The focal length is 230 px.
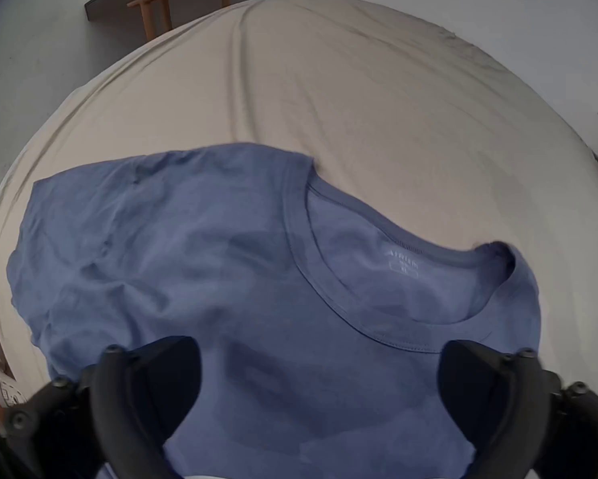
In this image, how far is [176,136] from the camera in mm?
199

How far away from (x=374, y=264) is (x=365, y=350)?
0.206ft

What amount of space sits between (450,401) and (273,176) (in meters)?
0.179

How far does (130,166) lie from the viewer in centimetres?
17.3

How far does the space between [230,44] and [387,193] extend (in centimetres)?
38.0

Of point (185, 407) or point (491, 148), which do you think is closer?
point (185, 407)

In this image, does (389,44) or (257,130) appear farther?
(389,44)

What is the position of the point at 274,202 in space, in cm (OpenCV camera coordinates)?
(-1.8, -2.7, 16.8)

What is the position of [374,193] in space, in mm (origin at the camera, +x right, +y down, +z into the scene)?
(65, -40, 188)

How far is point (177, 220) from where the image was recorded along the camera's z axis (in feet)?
0.528

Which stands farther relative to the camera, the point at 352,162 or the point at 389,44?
the point at 389,44

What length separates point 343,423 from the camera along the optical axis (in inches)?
4.38

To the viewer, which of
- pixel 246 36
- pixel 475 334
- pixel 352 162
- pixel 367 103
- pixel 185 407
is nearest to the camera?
pixel 185 407

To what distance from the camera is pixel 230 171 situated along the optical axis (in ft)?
0.582

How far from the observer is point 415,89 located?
10.62 inches

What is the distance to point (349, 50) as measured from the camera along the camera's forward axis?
0.308 metres

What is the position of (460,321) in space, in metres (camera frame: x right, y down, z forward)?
(0.127, 0.068, 0.146)

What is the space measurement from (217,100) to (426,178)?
246 mm

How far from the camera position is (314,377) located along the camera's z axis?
122 millimetres

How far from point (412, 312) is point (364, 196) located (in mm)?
102

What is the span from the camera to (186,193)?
171 mm

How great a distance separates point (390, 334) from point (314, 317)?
5.3cm

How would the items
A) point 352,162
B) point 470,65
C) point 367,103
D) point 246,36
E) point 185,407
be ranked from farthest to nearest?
point 470,65 → point 246,36 → point 367,103 → point 352,162 → point 185,407
